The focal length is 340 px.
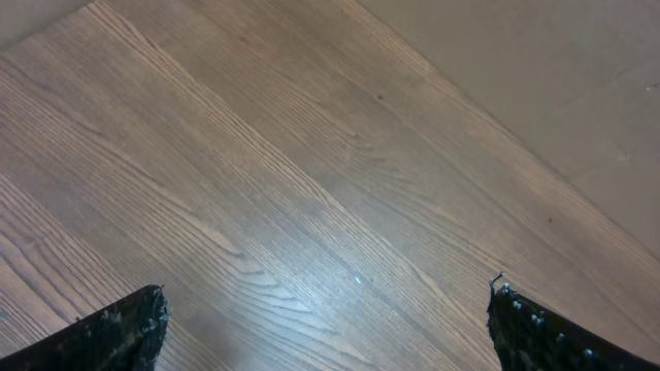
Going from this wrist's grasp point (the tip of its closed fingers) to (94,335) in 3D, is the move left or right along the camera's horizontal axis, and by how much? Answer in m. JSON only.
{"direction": "left", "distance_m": 0.047}

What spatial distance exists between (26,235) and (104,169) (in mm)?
120

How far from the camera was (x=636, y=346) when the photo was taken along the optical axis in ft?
2.079

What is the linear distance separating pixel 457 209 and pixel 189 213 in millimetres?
455

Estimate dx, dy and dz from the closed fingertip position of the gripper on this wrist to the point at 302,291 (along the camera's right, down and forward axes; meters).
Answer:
(-0.042, 0.122, 0.402)

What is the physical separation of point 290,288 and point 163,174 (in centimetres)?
25.0

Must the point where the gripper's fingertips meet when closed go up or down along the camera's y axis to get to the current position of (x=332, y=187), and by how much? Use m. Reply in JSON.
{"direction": "up", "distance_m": 0.033}

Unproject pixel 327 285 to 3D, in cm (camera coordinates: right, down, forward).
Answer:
(-0.6, 15.1, 50.9)

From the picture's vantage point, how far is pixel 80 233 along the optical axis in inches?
17.39

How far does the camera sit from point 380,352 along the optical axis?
50.2cm

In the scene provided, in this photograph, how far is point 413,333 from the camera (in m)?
0.524

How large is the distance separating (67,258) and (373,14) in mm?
680

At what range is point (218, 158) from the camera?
52.0 centimetres

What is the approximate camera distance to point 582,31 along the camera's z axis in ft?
1.674

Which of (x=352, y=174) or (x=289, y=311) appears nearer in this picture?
(x=289, y=311)

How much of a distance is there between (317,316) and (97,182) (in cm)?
36.5

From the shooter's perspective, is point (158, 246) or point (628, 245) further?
point (628, 245)

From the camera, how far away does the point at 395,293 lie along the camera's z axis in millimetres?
535

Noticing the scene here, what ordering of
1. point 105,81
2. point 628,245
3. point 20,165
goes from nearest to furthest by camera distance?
1. point 20,165
2. point 105,81
3. point 628,245

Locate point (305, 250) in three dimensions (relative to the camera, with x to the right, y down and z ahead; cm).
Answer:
(-3.9, 9.9, 51.5)

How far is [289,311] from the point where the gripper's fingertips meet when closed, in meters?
0.420

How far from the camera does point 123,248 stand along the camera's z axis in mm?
450

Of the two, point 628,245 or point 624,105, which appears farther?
point 628,245

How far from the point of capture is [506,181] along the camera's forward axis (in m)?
0.664

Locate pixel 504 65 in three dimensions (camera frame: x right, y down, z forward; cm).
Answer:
(32.1, -22.4, 61.6)

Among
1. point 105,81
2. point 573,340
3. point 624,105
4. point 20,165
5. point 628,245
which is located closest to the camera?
point 573,340

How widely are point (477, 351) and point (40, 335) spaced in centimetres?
61.4
